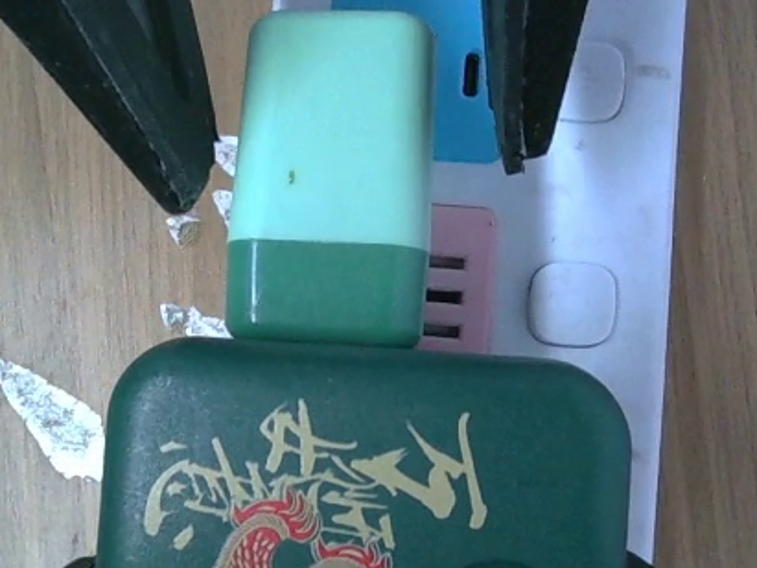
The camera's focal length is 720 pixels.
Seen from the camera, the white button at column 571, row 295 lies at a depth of 13.1 cm.
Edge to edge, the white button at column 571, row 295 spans 1.6 cm.
